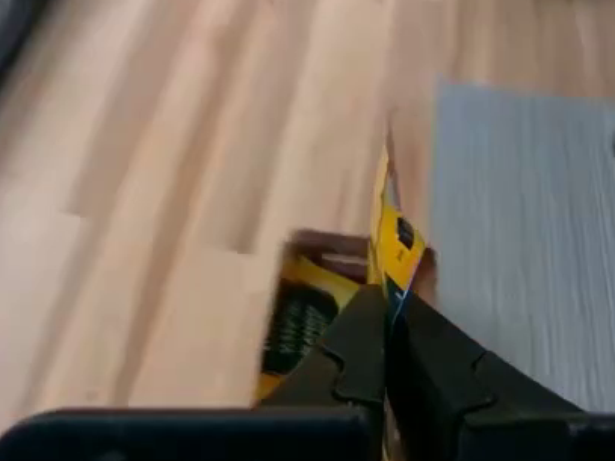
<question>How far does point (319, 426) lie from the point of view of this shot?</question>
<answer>The depth is 3.5 cm.</answer>
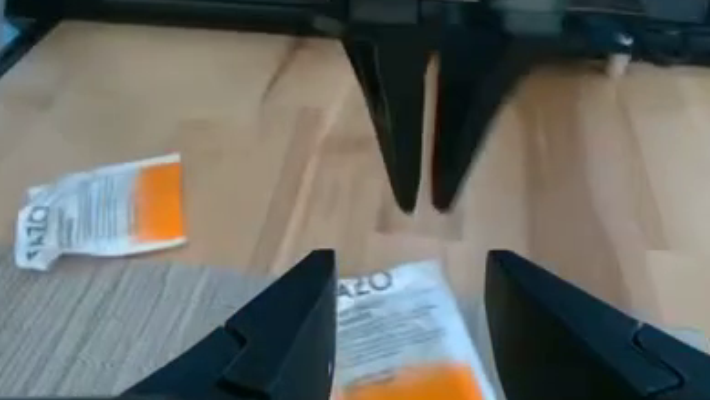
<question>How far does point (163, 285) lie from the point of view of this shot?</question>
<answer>The depth is 27.5 cm.</answer>
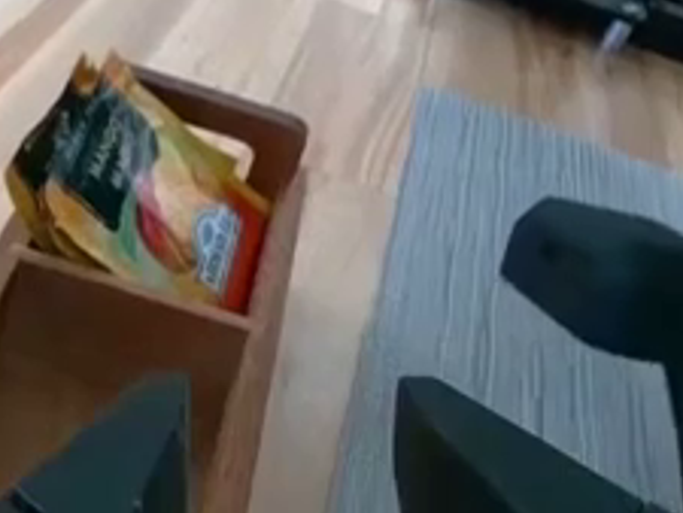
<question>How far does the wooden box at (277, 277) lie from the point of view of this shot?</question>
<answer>The depth is 27.7 cm.</answer>
